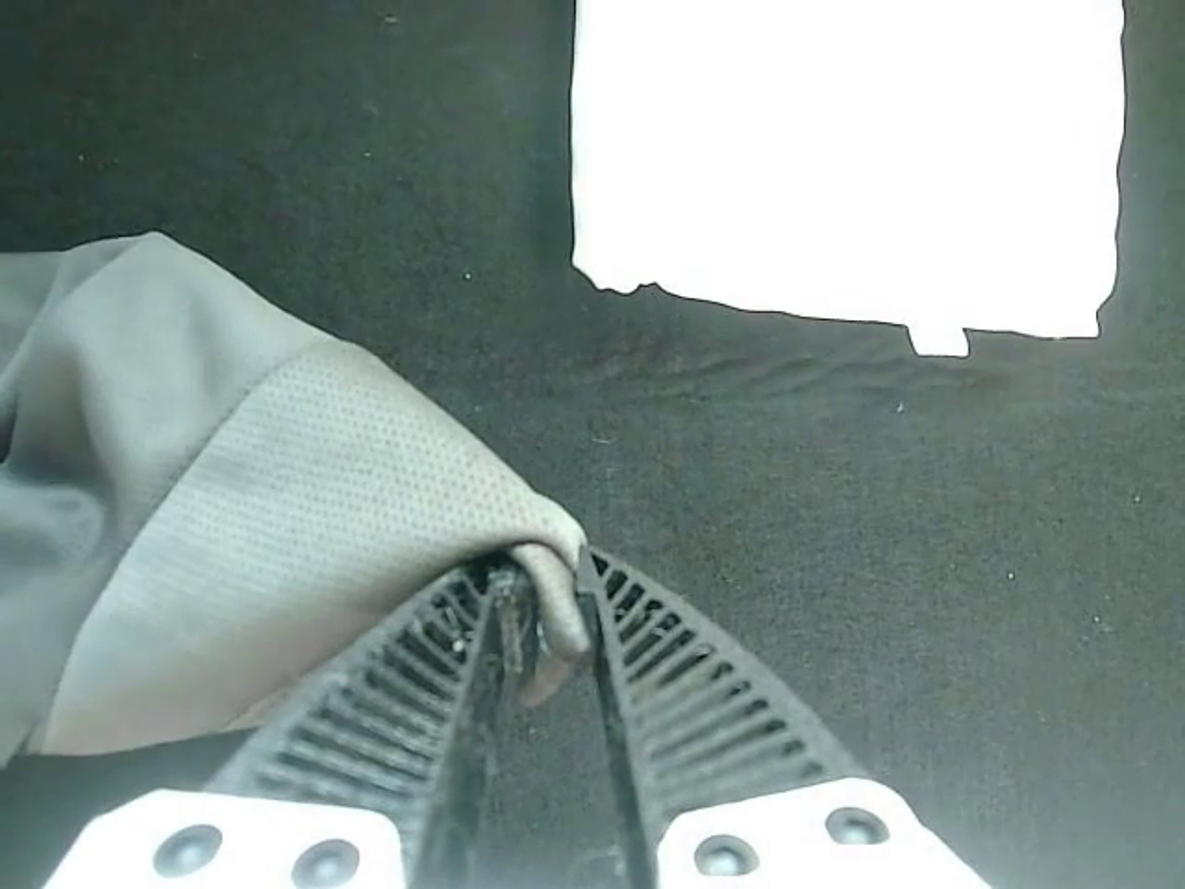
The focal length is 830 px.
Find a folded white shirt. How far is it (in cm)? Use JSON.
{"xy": [843, 156], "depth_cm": 26.5}
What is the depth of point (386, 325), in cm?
24.3
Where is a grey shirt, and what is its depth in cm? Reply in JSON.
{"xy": [243, 502], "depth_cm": 13.4}
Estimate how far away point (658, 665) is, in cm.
10.2
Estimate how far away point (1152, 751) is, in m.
0.265
